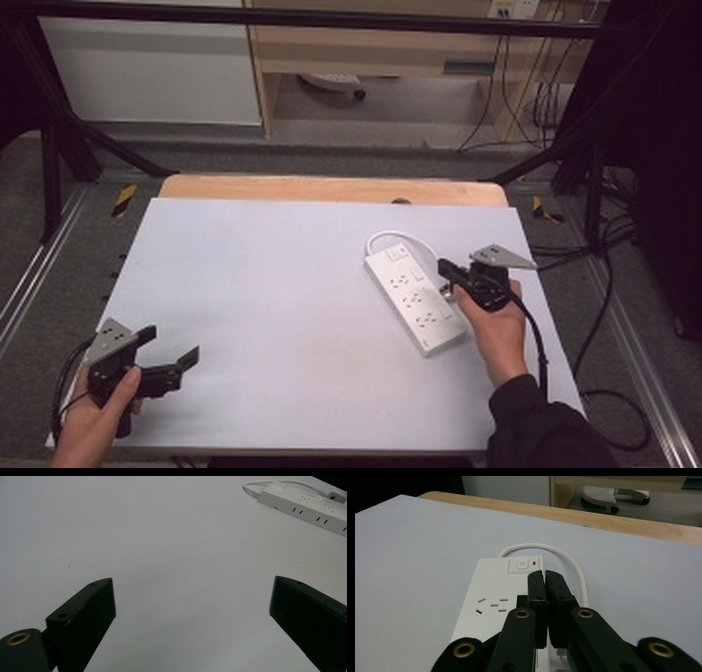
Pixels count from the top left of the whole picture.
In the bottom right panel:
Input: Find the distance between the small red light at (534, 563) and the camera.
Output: About 21.4 centimeters.
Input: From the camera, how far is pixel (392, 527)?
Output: About 37.9 centimeters.
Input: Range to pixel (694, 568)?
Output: About 21.8 centimeters.
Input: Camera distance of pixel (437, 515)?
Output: About 40.2 centimeters.
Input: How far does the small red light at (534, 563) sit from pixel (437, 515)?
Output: About 30.9 centimeters.
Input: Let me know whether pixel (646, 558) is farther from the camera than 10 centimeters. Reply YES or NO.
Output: YES.
